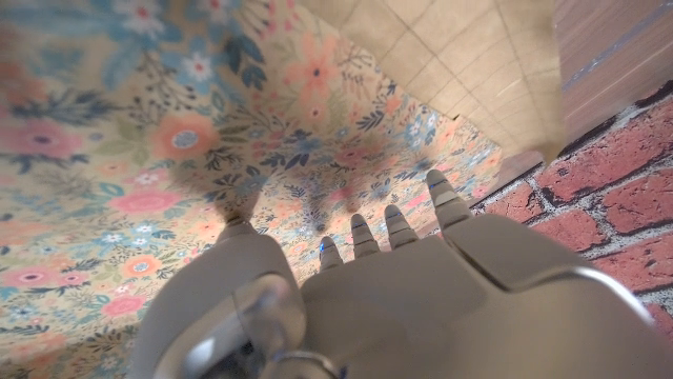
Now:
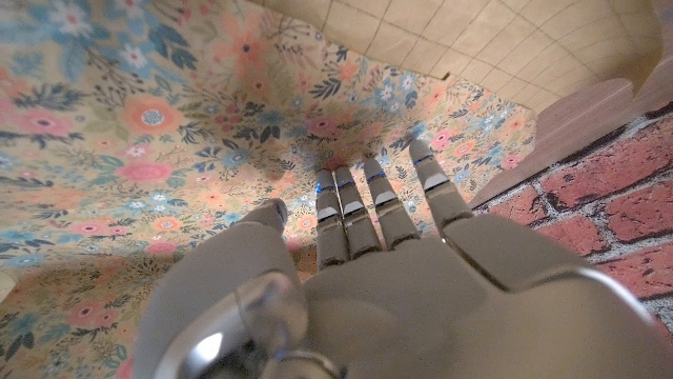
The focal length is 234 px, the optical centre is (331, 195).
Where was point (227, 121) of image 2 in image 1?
moved
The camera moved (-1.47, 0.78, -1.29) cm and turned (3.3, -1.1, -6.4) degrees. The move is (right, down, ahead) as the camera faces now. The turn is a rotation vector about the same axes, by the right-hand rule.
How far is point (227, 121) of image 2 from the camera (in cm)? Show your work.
In image 1: it moved, so can't triangulate
Depth ≈ 9.8 cm
